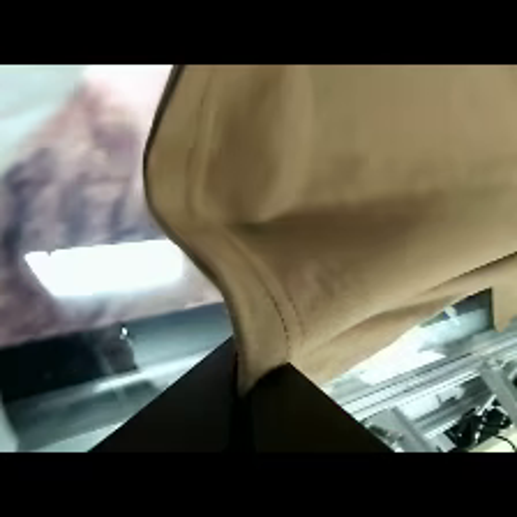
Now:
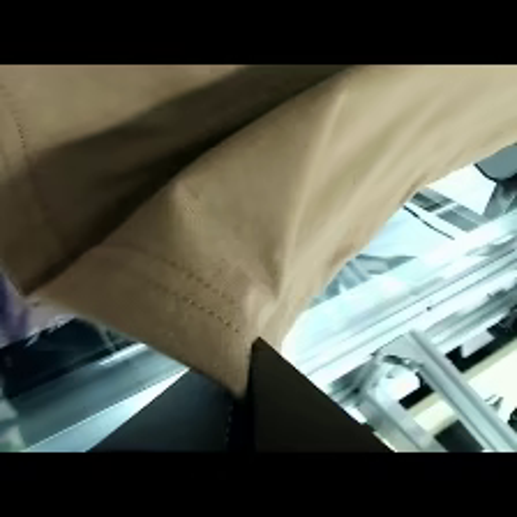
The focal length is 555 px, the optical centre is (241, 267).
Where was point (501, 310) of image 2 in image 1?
[455, 416]
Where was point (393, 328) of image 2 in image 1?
[376, 403]
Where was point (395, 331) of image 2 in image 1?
[377, 406]
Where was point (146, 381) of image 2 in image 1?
hidden
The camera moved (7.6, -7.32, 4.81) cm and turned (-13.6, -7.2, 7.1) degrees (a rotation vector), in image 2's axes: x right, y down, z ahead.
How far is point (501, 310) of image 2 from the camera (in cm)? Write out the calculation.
Match in image 1: (455, 416)
Lens distortion: small
Without the rotation = (455, 416) rotated by (13.6, 7.2, -7.1) degrees = (541, 253)
Shift in y = 253 − 310 = -57 px
Pixels from centre = 253 − 267 = -14 px
Depth = (focal length × move down − pixels from centre × move ahead) ÷ shift = (555 × (-7.32) − (-14) × 4.81) ÷ (-57) = (-4062.6 − (-67.34)) ÷ (-57) = -3995.26 ÷ (-57) = 70.1 cm
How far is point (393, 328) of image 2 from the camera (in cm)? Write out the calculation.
Match in image 1: (376, 403)
Lens distortion: small
Without the rotation = (376, 403) rotated by (13.6, 7.2, -7.1) degrees = (456, 249)
Shift in y = 249 − 328 = -79 px
Pixels from centre = 249 − 267 = -18 px
Depth = (focal length × move down − pixels from centre × move ahead) ÷ shift = (555 × (-7.32) − (-18) × 4.81) ÷ (-79) = (-4062.6 − (-86.58)) ÷ (-79) = -3976.02 ÷ (-79) = 50.3 cm
